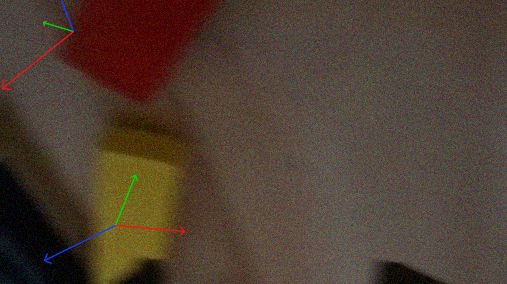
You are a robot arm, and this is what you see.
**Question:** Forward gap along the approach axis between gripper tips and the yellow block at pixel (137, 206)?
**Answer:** 3.9 centimetres

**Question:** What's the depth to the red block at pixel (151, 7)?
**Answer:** 10.2 centimetres

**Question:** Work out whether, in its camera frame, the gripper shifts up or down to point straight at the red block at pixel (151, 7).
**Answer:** up

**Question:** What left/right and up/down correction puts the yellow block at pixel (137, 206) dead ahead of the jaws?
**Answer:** left 4.3 centimetres, then up 0.5 centimetres

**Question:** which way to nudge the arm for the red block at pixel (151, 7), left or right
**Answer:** left

